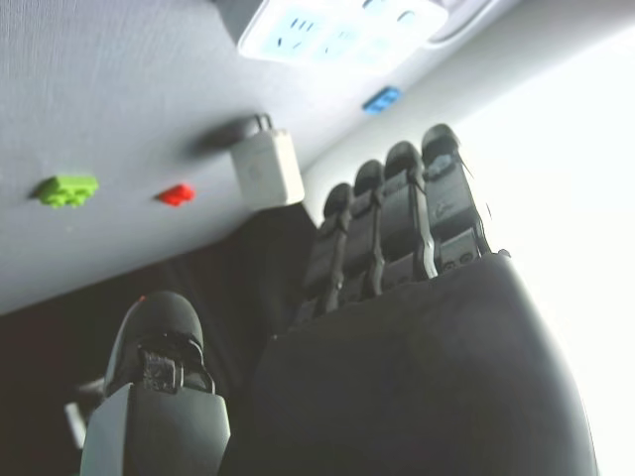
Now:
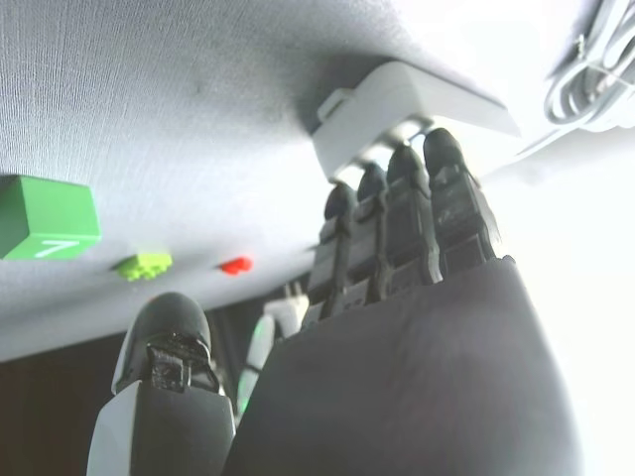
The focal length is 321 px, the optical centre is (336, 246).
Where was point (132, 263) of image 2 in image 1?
[52, 186]
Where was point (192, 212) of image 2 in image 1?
[105, 114]
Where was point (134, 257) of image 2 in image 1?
[53, 179]
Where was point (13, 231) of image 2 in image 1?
out of view
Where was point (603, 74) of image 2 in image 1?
out of view
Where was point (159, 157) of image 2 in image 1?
[42, 23]
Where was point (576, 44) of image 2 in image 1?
out of view
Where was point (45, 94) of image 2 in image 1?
out of view
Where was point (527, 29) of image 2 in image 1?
out of view
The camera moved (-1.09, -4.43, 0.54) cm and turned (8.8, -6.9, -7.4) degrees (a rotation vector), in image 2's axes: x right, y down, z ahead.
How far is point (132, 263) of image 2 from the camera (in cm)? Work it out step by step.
Same point in image 1: (52, 186)
Lens distortion: small
With the camera's turn undone = (52, 186) rotated by (-8.8, 6.9, 7.4) degrees = (126, 209)
Shift in y = 209 − 263 = -54 px
Pixels from centre = 209 − 246 = -37 px
Depth = (focal length × move down − pixels from centre × move ahead) ÷ shift = (321 × (-4.43) − (-37) × 0.54) ÷ (-54) = (-1422.03 − (-19.98)) ÷ (-54) = -1402.05 ÷ (-54) = 26.0 cm
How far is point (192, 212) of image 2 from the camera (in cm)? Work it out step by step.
Same point in image 1: (105, 114)
Lens distortion: small
With the camera's turn undone = (105, 114) rotated by (-8.8, 6.9, 7.4) degrees = (182, 153)
Shift in y = 153 − 212 = -59 px
Pixels from centre = 153 − 246 = -93 px
Depth = (focal length × move down − pixels from centre × move ahead) ÷ shift = (321 × (-4.43) − (-93) × 0.54) ÷ (-59) = (-1422.03 − (-50.22)) ÷ (-59) = -1371.81 ÷ (-59) = 23.3 cm
